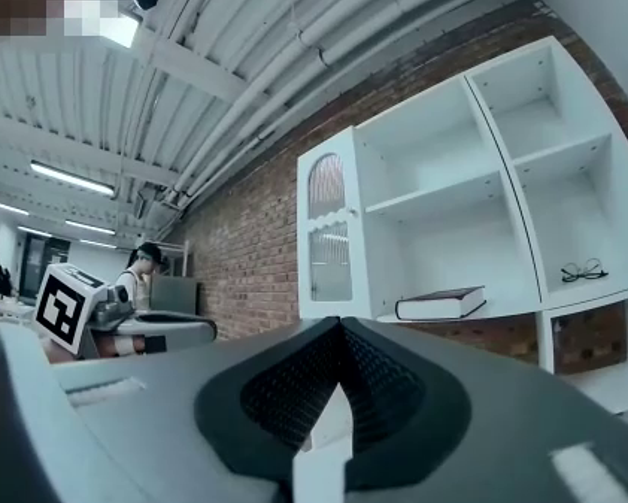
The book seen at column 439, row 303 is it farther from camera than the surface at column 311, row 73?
no

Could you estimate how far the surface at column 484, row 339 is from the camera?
62.4 centimetres from the camera.

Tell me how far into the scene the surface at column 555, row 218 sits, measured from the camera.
It's roughly 42.5 centimetres from the lens.

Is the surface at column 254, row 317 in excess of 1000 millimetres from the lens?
yes

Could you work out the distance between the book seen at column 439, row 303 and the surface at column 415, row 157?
About 60.3 centimetres, straight-line.

